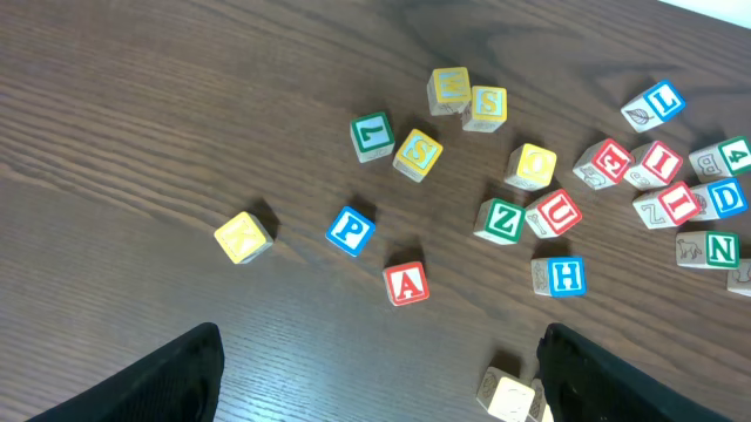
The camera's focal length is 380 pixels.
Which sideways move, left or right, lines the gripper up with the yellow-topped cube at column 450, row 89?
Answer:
right
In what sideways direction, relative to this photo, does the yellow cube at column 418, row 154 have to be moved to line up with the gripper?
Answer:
left
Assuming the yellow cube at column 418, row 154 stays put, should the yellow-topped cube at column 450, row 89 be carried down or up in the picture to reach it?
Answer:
down
